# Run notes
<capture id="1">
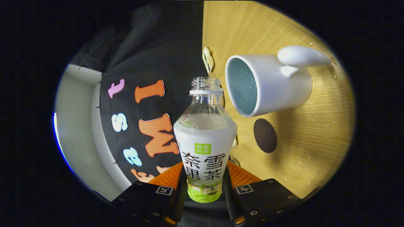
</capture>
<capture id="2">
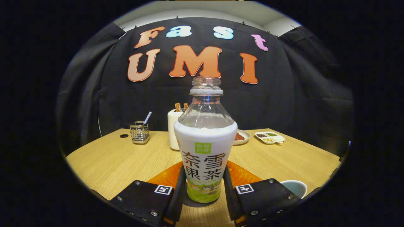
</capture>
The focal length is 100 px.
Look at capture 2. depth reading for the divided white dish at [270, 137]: 18.8 inches
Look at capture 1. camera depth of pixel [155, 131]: 28.8 inches
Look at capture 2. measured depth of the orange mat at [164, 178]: 3.5 inches
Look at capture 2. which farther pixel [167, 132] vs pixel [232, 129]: pixel [167, 132]
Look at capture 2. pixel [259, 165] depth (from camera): 10.3 inches
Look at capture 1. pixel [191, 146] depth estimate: 3.1 inches
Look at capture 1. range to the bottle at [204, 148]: 3.1 inches
